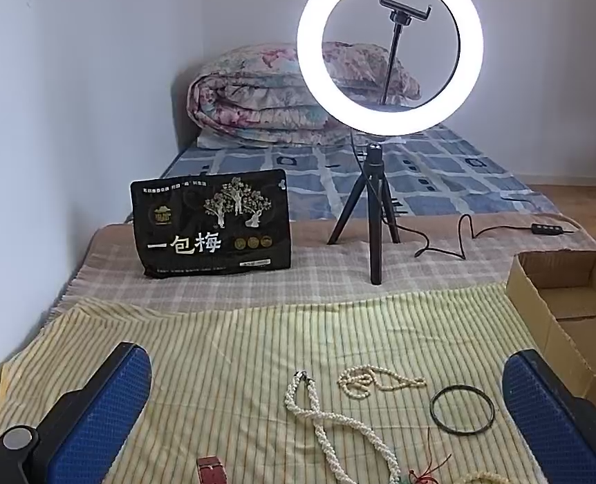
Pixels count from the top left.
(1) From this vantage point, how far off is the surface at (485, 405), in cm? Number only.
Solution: 39.5
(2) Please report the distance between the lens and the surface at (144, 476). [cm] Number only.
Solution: 32.9
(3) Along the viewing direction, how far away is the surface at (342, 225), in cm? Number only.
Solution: 71.6
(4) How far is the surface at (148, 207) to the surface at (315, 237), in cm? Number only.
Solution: 29.6
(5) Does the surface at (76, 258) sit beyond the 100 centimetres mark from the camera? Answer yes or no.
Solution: no
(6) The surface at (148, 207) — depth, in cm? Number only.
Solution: 60.5
